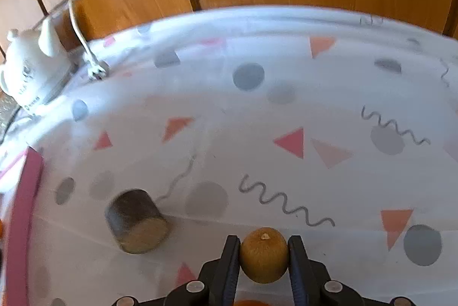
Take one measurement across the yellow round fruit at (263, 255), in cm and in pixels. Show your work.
Real span ≈ 2.8 cm
Edges: (263, 227), (263, 283)
Apparent span = 283 − 227 = 56 px
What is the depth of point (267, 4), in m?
0.260
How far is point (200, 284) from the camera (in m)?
0.077
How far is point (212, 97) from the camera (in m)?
0.206
